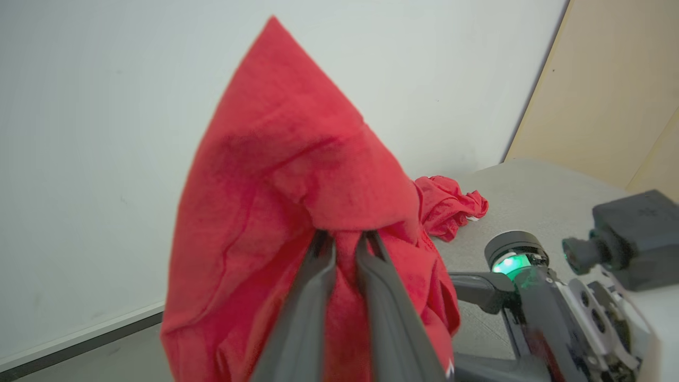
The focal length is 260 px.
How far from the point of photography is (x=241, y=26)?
506 millimetres

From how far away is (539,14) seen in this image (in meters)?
1.169

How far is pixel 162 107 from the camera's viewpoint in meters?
0.488

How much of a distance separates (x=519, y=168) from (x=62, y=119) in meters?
1.196

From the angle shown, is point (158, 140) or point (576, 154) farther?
point (576, 154)

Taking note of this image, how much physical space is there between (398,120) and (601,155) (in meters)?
1.034

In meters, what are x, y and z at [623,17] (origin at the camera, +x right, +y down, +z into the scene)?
(1.140, -0.745, 0.960)

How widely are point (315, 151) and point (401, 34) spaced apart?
838mm

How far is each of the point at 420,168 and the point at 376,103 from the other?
0.433 metres

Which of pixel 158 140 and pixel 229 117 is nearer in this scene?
pixel 229 117

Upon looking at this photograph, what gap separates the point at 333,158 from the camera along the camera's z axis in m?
0.087

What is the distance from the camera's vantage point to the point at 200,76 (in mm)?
503

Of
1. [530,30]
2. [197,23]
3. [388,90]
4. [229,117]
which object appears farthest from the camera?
[530,30]

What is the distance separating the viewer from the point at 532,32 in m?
1.197

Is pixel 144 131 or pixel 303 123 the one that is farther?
pixel 144 131

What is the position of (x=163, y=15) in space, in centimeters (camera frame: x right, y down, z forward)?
(-30.3, -32.0, 42.8)

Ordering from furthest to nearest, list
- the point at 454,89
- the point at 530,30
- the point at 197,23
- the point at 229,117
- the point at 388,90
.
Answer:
the point at 530,30
the point at 454,89
the point at 388,90
the point at 197,23
the point at 229,117

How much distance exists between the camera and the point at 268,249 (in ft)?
0.325

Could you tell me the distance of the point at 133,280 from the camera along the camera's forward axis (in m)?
0.601

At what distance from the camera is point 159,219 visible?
0.576 metres

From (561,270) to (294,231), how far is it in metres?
0.571

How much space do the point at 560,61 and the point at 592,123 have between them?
359 mm

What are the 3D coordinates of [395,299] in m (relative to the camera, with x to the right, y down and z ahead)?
(0.015, 0.026, 0.070)
